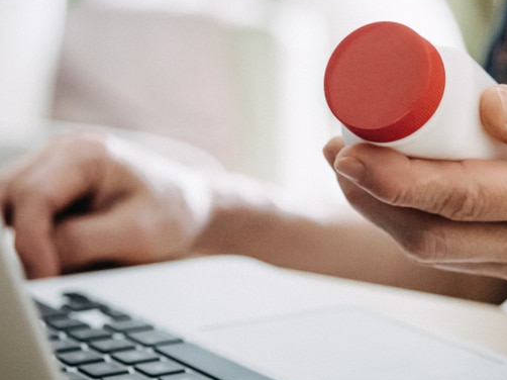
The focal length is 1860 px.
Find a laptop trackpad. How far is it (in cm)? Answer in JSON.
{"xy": [353, 356], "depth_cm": 79.5}
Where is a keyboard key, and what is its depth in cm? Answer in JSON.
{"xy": [236, 376], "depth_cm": 74.6}
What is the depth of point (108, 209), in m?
1.011
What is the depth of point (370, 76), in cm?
64.7
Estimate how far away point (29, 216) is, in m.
0.960
